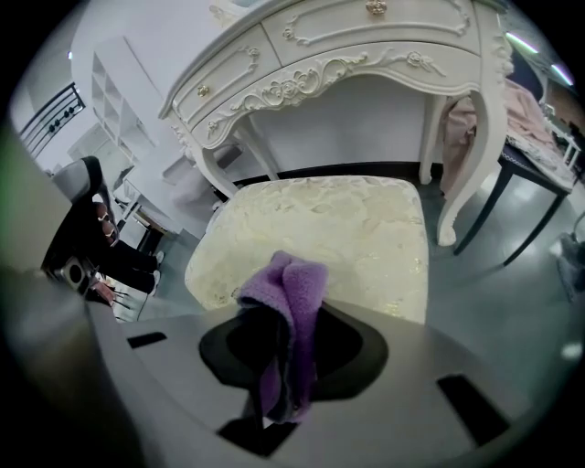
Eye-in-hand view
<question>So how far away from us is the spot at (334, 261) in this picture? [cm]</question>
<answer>About 12.3 cm.</answer>
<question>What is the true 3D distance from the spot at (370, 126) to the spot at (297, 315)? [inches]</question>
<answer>About 31.6 in.</answer>
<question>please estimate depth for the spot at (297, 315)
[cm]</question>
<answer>About 8.6 cm.</answer>
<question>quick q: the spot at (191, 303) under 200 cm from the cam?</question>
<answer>Yep.</answer>
